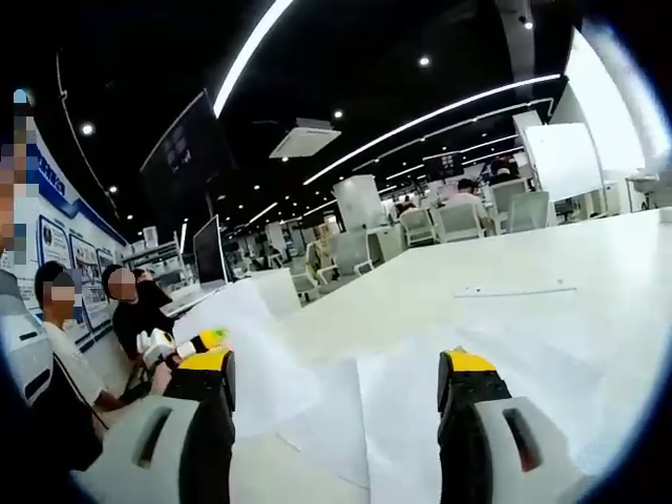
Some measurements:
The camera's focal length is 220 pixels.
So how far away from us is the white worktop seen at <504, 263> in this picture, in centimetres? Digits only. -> 49.1
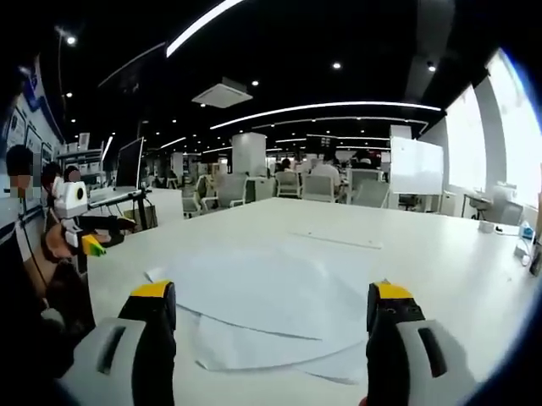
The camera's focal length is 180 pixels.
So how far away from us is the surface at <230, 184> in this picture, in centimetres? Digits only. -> 272.0
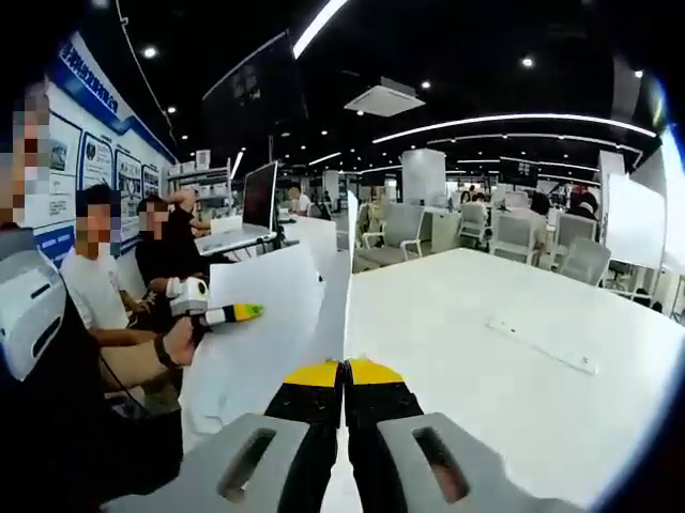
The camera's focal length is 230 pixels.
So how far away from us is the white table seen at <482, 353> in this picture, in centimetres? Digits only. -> 32.1
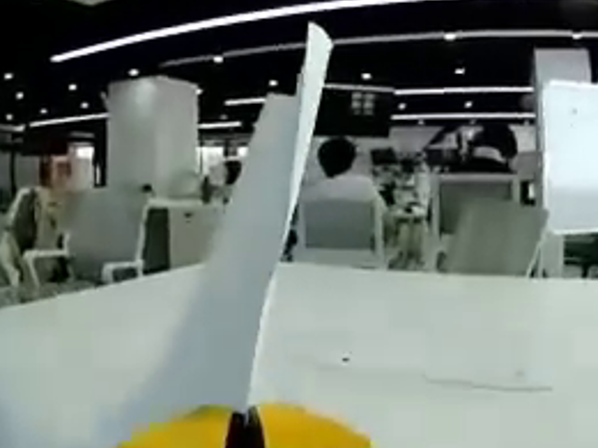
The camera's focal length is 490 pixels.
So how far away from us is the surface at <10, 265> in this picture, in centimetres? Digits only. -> 217.0
